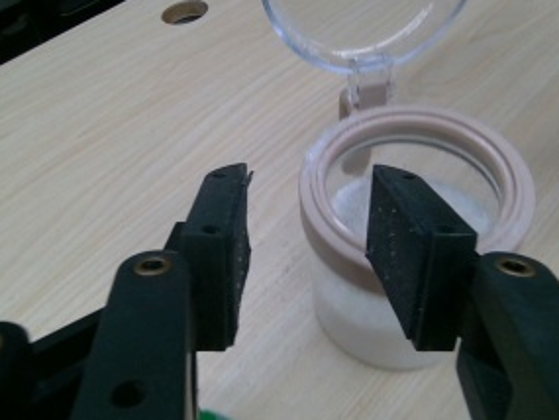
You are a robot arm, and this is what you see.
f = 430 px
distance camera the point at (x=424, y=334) 0.08 m from the camera.
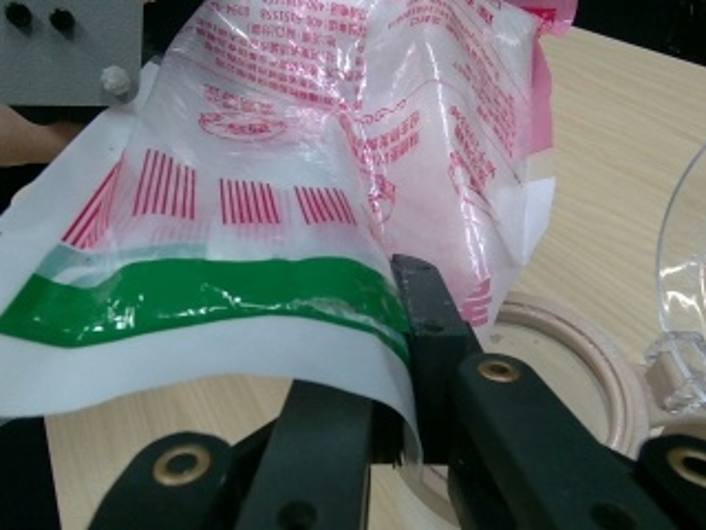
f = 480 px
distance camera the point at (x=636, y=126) 0.39 m from the camera.
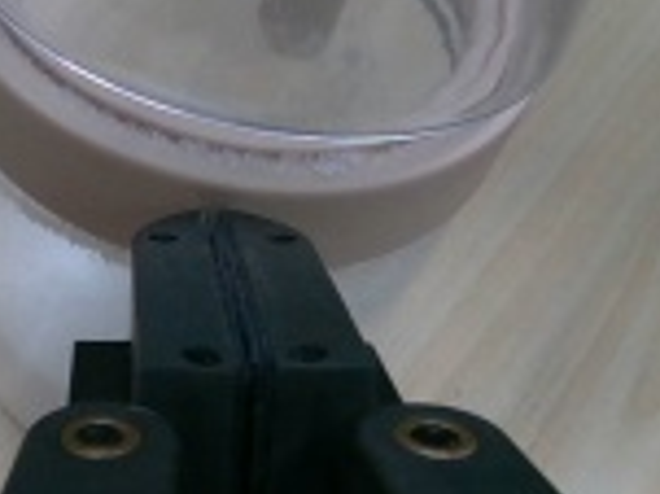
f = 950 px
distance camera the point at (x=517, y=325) 0.22 m from the camera.
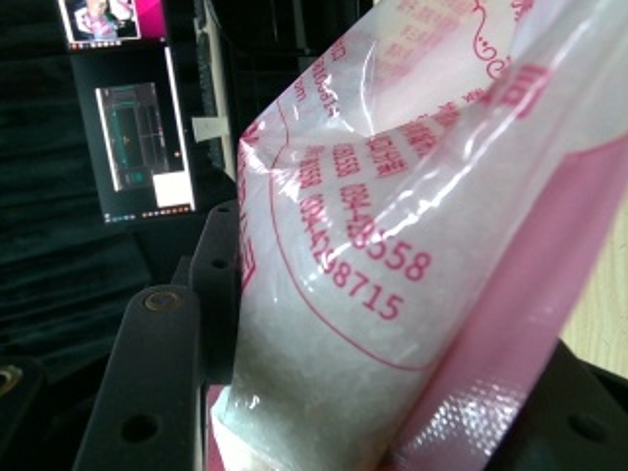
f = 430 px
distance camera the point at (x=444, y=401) 0.06 m from the camera.
